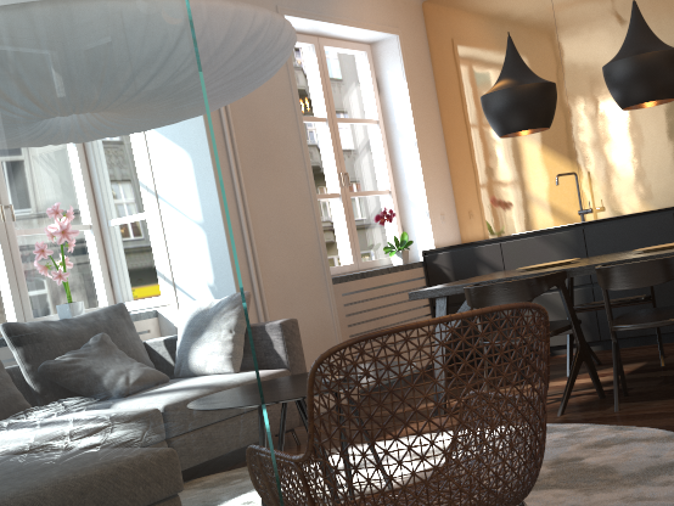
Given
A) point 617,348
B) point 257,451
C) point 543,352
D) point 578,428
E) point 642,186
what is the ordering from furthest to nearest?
point 642,186 → point 617,348 → point 578,428 → point 543,352 → point 257,451

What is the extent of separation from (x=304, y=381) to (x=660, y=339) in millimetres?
2819

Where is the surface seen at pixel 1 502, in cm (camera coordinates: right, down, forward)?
(-65, 49, 210)

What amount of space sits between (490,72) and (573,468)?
501 cm

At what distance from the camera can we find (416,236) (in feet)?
27.0

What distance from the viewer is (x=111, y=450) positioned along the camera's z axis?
192cm

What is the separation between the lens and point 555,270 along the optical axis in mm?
5197

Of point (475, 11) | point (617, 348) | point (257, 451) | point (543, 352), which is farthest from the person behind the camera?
point (475, 11)

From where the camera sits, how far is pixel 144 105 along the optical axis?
1.80 m

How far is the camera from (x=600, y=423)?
460 cm

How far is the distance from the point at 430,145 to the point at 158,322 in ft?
21.9

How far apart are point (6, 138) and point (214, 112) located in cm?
436

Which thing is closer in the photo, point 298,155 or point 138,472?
point 138,472

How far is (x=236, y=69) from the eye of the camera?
333 centimetres

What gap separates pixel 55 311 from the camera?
6.43 ft

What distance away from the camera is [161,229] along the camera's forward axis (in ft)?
5.92

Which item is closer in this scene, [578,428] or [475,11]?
[578,428]

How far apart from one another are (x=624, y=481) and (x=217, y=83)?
1.83 meters

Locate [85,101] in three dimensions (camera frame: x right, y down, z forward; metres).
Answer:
(-0.42, -0.25, 1.87)

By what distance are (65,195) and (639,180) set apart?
21.0 ft

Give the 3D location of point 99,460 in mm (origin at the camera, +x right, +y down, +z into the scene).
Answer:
(-426, 373, 1940)

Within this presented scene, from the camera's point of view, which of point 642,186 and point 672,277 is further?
point 642,186

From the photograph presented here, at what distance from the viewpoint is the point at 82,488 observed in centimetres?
197
